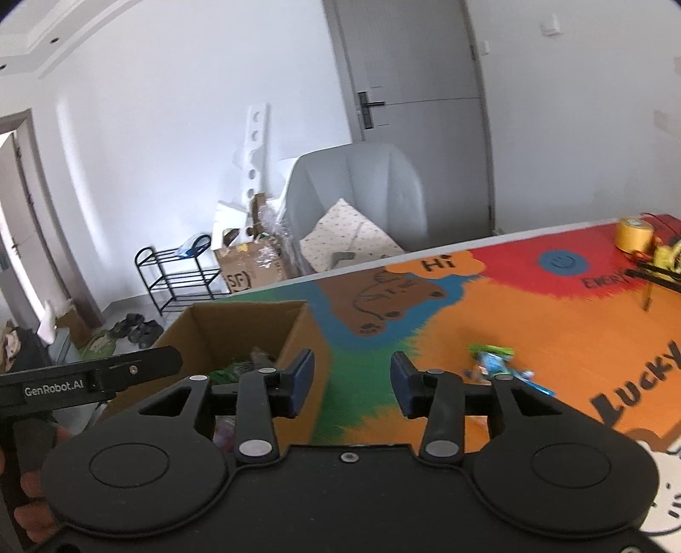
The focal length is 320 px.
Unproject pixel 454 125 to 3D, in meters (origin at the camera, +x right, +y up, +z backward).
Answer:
(0.654, 0.968, -1.738)

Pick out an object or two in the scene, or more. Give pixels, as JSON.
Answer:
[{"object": "blue snack", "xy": [495, 368]}]

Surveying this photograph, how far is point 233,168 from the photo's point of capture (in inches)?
71.52

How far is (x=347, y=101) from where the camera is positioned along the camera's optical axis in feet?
5.460

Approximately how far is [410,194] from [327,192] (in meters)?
0.292

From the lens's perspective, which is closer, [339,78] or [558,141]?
[558,141]

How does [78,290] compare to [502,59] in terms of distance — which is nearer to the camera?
[502,59]

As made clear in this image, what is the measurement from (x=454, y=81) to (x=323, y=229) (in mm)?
1389

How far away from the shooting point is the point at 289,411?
0.092m

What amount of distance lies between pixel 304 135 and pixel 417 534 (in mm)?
1963

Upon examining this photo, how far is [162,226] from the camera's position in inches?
77.93

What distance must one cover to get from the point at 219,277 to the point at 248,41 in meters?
1.569

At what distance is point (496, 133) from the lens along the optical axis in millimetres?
1642

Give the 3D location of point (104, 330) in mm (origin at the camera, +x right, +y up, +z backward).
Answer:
(-2013, -406, -2013)

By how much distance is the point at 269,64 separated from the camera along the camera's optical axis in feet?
5.008

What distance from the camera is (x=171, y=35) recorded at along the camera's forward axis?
1.347 metres

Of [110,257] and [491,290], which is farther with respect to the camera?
[110,257]

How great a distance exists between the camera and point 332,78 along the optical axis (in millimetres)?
1595
